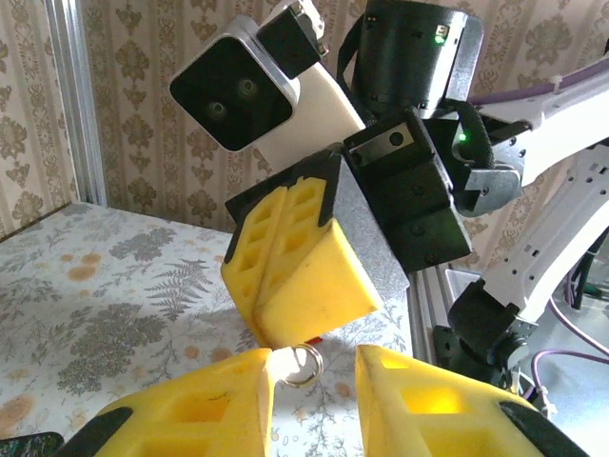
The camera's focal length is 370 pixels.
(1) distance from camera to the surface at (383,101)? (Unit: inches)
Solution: 8.4 in
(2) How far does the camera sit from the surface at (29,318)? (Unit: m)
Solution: 0.497 m
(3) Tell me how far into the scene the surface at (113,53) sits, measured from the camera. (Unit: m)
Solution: 0.699 m
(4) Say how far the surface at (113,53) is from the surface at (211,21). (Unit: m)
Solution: 0.212 m
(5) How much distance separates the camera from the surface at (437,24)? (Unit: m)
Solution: 0.192 m
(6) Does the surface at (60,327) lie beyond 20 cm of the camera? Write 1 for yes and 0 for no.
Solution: 1
